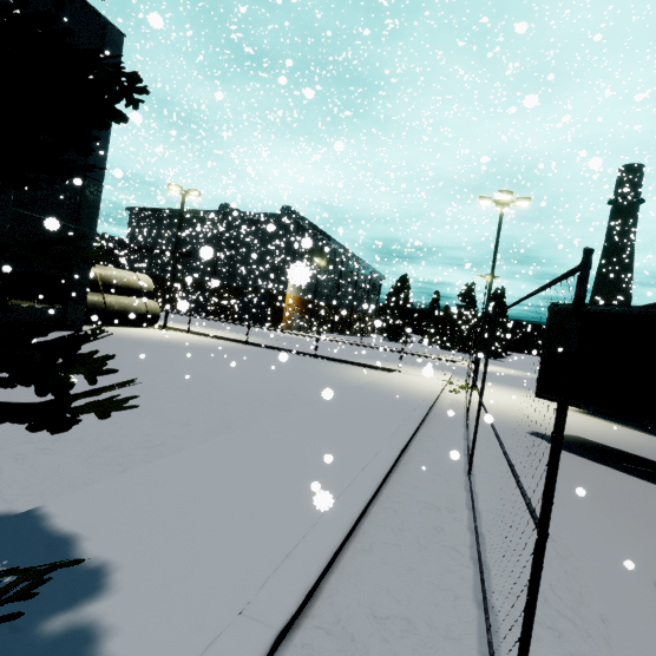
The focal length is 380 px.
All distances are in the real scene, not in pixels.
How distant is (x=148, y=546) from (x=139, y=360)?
1148cm

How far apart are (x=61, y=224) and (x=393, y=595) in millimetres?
20668

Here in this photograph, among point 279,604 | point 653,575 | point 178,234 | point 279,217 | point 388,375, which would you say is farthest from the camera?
point 279,217

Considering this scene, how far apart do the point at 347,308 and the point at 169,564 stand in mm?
74071

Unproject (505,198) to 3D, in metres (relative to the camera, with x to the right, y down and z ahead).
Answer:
(8.94, -6.50, 18.86)

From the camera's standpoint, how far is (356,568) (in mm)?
3883

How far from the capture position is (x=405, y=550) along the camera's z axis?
14.1 ft

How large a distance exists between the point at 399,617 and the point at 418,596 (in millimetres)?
377

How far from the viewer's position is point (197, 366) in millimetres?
14299

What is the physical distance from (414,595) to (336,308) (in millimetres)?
66457

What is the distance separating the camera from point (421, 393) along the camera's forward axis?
49.0ft

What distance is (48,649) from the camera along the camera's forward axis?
241 centimetres

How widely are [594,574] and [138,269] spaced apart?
2656 inches

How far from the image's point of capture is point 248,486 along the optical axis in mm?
4945

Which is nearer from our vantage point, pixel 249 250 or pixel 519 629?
pixel 519 629

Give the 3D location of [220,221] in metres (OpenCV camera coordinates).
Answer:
(-15.34, -15.22, 53.75)

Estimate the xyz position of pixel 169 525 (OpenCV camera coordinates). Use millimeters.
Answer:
(-1605, 2002, 3857)

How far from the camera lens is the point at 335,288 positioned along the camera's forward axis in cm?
6905

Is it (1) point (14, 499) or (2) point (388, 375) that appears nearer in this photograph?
(1) point (14, 499)

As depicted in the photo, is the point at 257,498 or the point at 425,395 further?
the point at 425,395

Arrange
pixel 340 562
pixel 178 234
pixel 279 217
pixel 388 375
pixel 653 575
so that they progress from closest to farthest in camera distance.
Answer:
pixel 340 562 → pixel 653 575 → pixel 388 375 → pixel 178 234 → pixel 279 217

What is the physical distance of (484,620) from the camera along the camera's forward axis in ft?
11.1

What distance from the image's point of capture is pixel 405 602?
3.48 m
